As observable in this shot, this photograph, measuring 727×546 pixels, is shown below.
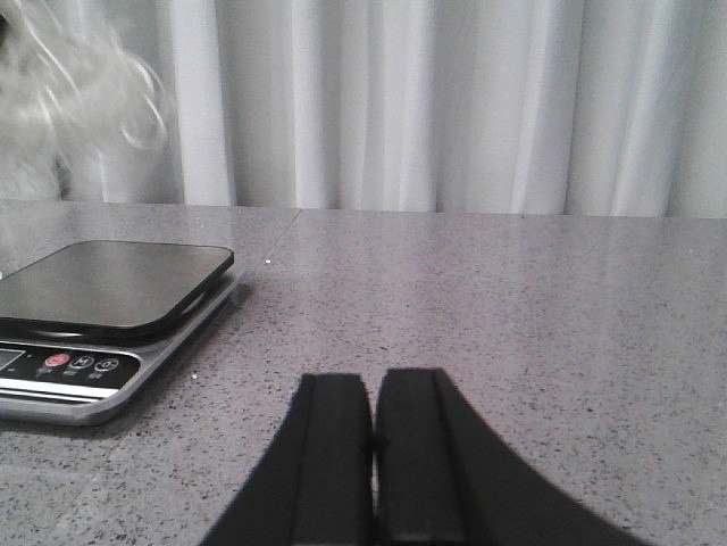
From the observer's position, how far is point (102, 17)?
674mm

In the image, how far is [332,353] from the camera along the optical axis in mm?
371

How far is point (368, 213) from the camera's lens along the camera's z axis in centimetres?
70.7

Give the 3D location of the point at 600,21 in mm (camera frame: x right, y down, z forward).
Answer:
(276, -274, 649)

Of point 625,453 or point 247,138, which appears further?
point 247,138

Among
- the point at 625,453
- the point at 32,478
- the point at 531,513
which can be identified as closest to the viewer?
the point at 531,513

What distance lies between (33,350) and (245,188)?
455mm

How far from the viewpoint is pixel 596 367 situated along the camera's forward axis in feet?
1.176

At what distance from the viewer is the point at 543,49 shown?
647mm

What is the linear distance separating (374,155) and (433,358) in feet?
1.361

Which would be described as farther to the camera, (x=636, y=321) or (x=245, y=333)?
(x=636, y=321)

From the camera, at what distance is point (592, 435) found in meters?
0.295

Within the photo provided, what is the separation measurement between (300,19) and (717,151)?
529 mm

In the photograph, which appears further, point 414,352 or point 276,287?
point 276,287

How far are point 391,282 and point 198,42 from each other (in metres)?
0.403

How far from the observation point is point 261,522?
66mm

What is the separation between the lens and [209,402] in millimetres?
317

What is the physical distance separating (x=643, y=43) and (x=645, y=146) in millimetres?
118

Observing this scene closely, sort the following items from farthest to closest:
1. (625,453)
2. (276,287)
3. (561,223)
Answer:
1. (561,223)
2. (276,287)
3. (625,453)

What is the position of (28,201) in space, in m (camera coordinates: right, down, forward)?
(-0.438, -0.077, 0.747)

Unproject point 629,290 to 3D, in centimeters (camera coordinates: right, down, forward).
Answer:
(22.9, 2.6, 47.7)

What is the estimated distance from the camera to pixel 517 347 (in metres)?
0.382

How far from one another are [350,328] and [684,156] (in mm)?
532
